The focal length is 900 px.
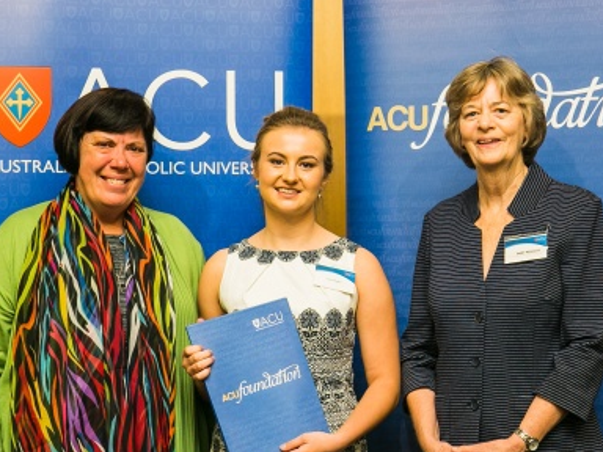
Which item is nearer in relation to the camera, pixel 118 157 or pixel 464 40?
pixel 118 157

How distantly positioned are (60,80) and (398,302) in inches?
48.8

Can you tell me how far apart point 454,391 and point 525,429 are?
201 millimetres

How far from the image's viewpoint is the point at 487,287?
6.89 feet

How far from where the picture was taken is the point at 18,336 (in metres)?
2.17

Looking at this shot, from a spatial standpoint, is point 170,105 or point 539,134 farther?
point 170,105

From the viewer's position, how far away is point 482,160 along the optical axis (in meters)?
2.18

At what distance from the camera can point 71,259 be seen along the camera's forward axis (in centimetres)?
221

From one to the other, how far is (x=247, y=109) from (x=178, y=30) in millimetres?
319

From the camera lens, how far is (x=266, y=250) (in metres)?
2.35

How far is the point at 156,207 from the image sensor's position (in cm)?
278

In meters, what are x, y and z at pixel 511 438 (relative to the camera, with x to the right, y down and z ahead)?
(0.47, 0.48, 1.99)

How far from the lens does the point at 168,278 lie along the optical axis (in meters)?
2.33

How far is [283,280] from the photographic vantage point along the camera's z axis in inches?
89.9

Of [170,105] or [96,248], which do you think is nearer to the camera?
[96,248]

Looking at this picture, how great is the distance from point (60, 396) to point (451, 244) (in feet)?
3.34

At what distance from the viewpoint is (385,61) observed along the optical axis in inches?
110

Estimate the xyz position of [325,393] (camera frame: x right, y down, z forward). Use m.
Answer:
(0.06, 0.42, 2.23)

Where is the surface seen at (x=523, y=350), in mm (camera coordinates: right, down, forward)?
(514, 289, 2054)

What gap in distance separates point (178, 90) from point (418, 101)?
739 millimetres

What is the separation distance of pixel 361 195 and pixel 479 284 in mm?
777
